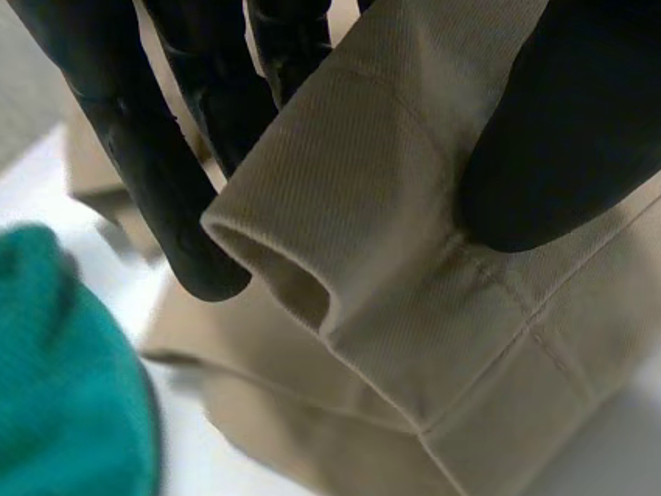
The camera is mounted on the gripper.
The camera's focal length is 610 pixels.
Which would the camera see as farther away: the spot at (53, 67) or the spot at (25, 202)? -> the spot at (53, 67)
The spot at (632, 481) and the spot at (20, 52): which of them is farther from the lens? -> the spot at (20, 52)
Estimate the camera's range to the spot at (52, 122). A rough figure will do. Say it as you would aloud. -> sixty-eight centimetres
